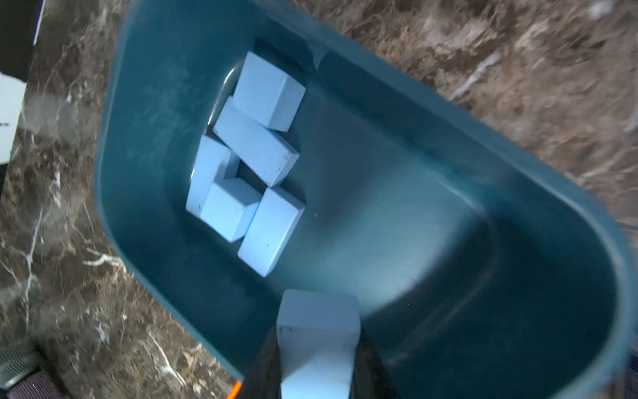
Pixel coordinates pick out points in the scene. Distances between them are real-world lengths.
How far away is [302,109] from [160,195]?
0.126 meters

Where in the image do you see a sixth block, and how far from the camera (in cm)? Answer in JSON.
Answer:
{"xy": [317, 311], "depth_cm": 8.5}

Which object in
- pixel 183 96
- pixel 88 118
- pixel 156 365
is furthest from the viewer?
pixel 156 365

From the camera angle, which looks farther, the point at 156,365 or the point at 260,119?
the point at 156,365

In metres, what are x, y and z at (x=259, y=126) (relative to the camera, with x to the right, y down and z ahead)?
(-0.038, -0.050, 0.152)

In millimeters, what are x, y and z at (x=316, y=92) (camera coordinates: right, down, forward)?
(0, -69, 147)

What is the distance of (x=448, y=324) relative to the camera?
144mm

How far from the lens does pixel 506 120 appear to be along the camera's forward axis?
0.405 ft

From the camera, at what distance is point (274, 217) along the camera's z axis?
0.160 meters

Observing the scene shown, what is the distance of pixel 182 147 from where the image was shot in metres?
0.172

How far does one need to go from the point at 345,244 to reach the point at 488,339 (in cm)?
9.1

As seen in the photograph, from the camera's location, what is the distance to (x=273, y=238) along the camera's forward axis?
0.537 feet

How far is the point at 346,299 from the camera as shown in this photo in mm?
91

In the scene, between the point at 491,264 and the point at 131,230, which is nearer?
the point at 491,264

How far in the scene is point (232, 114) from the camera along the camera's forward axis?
0.156 meters

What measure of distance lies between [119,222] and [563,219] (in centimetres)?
23.1

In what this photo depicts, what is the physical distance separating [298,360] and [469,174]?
0.379 feet

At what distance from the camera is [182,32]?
0.121m

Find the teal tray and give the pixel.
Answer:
(449, 138)
